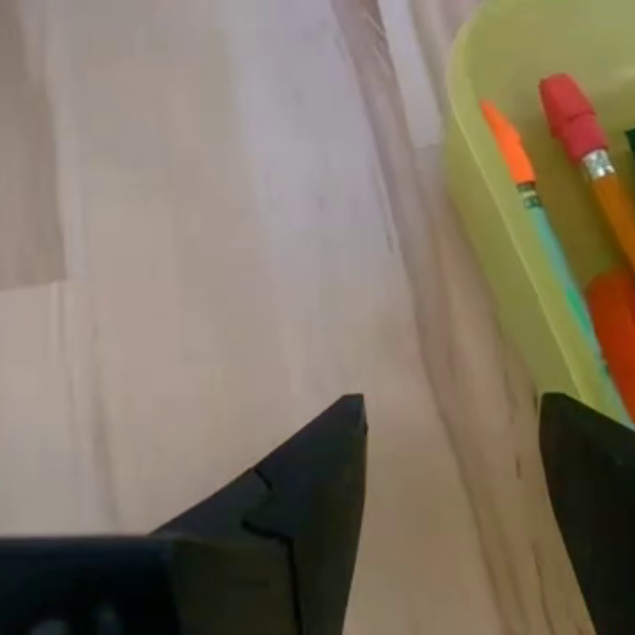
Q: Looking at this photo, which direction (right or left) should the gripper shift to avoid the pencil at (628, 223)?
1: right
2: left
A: 2
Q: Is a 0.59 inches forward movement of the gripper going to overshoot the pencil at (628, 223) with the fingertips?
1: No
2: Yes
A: 1
